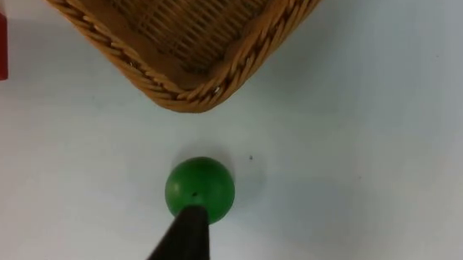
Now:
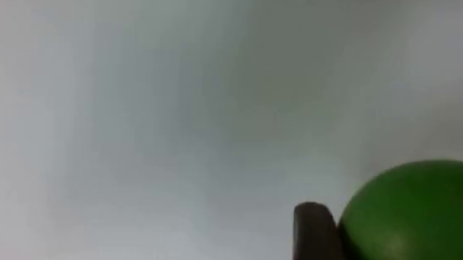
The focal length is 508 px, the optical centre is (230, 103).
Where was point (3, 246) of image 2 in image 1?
[18, 258]
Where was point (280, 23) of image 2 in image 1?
[122, 126]
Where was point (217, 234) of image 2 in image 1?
[115, 231]
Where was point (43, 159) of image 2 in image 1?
[29, 213]
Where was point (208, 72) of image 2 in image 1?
[94, 155]
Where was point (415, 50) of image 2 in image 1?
[186, 122]
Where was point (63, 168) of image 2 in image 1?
[39, 215]
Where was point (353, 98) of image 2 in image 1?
[163, 151]
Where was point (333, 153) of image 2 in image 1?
[161, 178]
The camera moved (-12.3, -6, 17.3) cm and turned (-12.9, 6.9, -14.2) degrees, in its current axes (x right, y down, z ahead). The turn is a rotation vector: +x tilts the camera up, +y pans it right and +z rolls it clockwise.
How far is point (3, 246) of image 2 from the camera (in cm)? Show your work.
In image 1: (18, 258)
Lens distortion: small
Without the rotation = (18, 258) rotated by (12.9, -6.9, 14.2) degrees = (-69, 81)
Parallax in y = 81 − 246 = -165 px
Pixels from centre = 81 − 103 = -22 px
Depth = (focal length × move down − pixels from centre × move ahead) ÷ parallax = (508 × (-6) − (-22) × 17.3) ÷ (-165) = (-3048 − (-380.6)) ÷ (-165) = -2667.4 ÷ (-165) = 16.2 cm
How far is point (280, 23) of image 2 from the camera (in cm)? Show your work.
In image 1: (122, 126)
Lens distortion: small
Without the rotation = (122, 126) rotated by (12.9, -6.9, 14.2) degrees = (65, -26)
Parallax in x = 65 − 280 = -215 px
Pixels from centre = 65 − 230 = -165 px
Depth = (focal length × move right − pixels from centre × move ahead) ÷ parallax = (508 × (-12.3) − (-165) × 17.3) ÷ (-215) = (-6248.4 − (-2854.5)) ÷ (-215) = -3393.9 ÷ (-215) = 15.8 cm
